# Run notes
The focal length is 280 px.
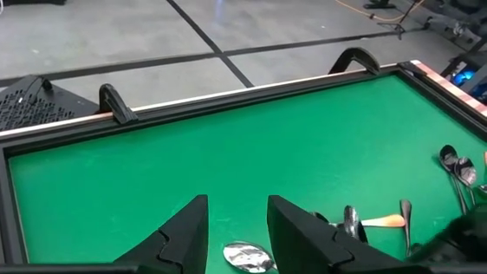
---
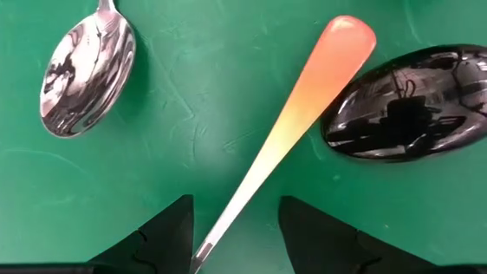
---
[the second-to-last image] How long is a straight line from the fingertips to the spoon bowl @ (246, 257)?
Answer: about 22 centimetres
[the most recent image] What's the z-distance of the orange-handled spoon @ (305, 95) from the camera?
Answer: about 9 centimetres
